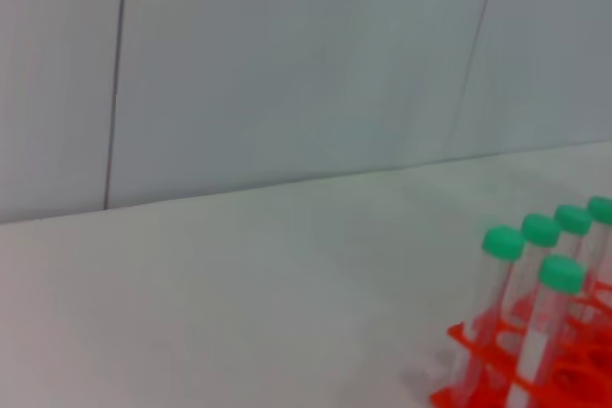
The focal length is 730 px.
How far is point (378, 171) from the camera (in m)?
0.76
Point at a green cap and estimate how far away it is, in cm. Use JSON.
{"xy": [562, 274], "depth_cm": 35.2}
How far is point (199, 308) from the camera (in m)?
0.47
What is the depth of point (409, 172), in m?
0.78
